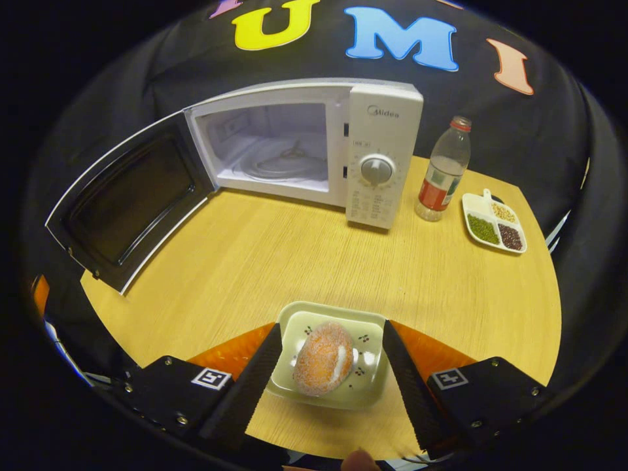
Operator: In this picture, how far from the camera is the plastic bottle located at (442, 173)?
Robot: Close to 272 mm.
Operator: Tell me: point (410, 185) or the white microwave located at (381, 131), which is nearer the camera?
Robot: The closer one is the white microwave located at (381, 131).
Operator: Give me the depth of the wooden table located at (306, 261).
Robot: The wooden table located at (306, 261) sits about 327 mm away.
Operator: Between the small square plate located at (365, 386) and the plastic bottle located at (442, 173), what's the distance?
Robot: roughly 362 mm
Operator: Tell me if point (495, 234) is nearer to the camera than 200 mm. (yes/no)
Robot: No.
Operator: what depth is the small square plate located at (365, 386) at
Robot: Maybe 189 mm.
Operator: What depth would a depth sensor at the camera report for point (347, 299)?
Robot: I'd say 279 mm.
